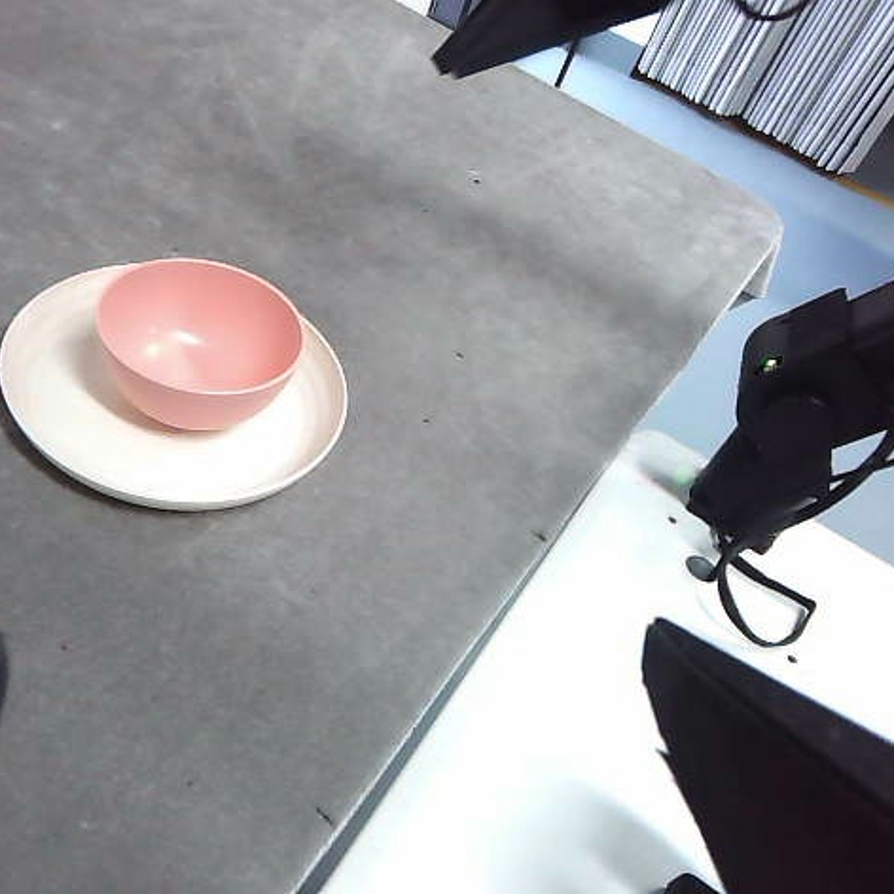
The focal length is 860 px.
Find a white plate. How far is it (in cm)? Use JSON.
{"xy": [69, 406], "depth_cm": 49.6}
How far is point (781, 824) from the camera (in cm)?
9.0
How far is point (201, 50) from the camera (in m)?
0.870
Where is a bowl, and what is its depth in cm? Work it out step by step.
Position in the image: (203, 339)
Edges: (105, 344), (302, 344)
Size in the image = 302 - 105 = 197 px
Real size: about 11.4 cm
Depth = focal length * real size / size in the image = 860 * 11.4 / 197 = 49.8 cm
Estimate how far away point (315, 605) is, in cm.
45.2
